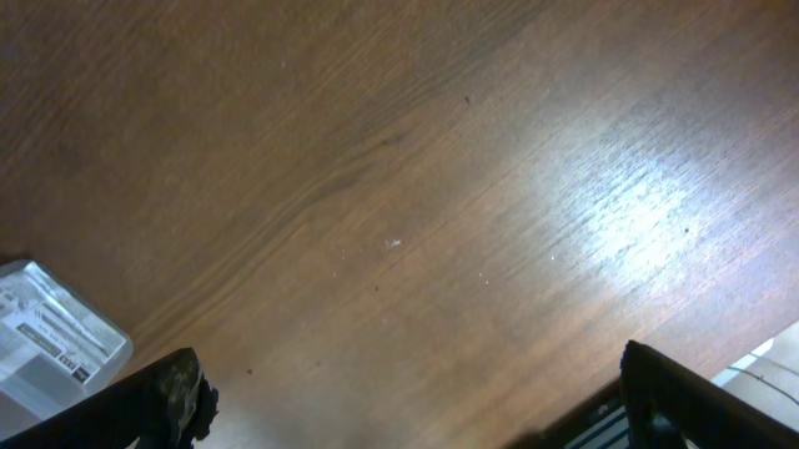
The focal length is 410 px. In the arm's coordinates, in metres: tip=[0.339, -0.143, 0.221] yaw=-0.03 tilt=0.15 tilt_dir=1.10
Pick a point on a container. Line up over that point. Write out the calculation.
Container: pixel (65, 348)
Spot straight below the gripper: (378, 183)
Error right in the picture ~ -0.219 m
Error up in the picture ~ -0.104 m
Picture right, in the arm's axes = (cos(yaw), sin(yaw)) = (cos(-0.03), sin(-0.03)) = (1.000, -0.030)
Picture up, in the arm's axes = (-sin(yaw), cos(yaw)) = (0.030, 1.000)
Move = error right * picture right + error up * picture up = -0.219 * (1.000, -0.030) + (-0.104) * (0.030, 1.000) = (-0.222, -0.097) m
New position = tip + move = (0.339, -0.143) + (-0.222, -0.097) = (0.117, -0.240) m
Distance to move = sqrt((-0.222)**2 + (-0.097)**2) = 0.242 m
Lined up before moving (within 0.02 m)? 0.242 >= 0.02, so no
